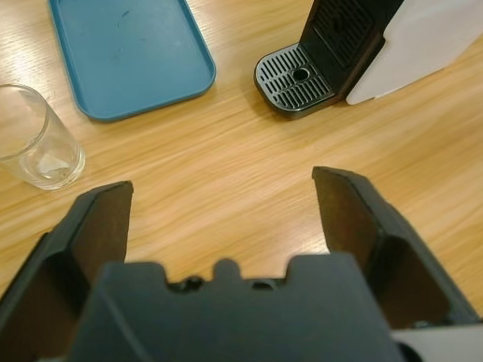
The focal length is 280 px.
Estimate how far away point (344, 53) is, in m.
0.284
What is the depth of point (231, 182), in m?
0.311
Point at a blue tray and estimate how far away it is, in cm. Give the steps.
Location: (135, 53)
Edges: (63, 55), (193, 18)
Apparent size = √((193 - 63)² + (55 - 18)²) = 135 px
Actual size ≈ 17.2 cm
Distance = focal length × actual size / apparent size = 280 × 17.2 / 135 = 35.7 cm
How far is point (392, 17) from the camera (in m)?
0.223
